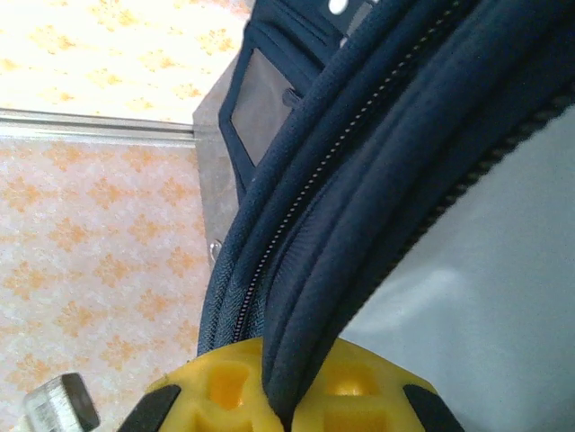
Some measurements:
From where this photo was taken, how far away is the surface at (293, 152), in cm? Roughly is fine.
7cm.

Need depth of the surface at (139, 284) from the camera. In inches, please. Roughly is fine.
25in.

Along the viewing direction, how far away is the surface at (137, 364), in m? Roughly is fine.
0.61m.

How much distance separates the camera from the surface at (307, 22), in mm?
259mm.

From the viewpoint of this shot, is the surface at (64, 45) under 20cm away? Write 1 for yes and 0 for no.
0

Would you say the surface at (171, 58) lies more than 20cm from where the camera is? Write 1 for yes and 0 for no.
1

